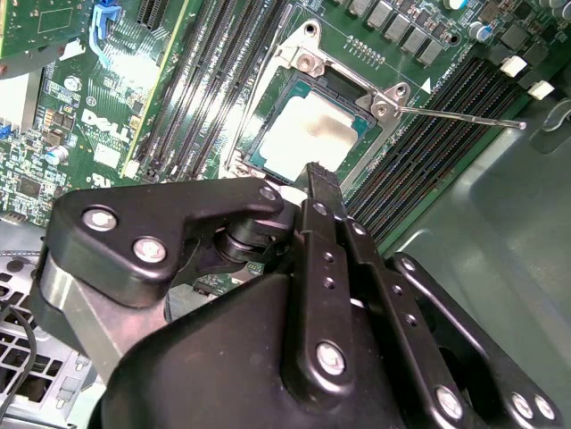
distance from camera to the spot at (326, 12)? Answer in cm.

Around 16 centimetres.

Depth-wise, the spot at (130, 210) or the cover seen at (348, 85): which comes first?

Going with the spot at (130, 210).

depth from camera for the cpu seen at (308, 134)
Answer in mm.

184 millimetres or so.

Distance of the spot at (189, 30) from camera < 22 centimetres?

Yep

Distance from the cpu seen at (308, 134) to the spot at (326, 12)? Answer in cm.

Straight line: 6 centimetres.

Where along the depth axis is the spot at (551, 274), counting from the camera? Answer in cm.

Roughly 14 centimetres from the viewpoint.

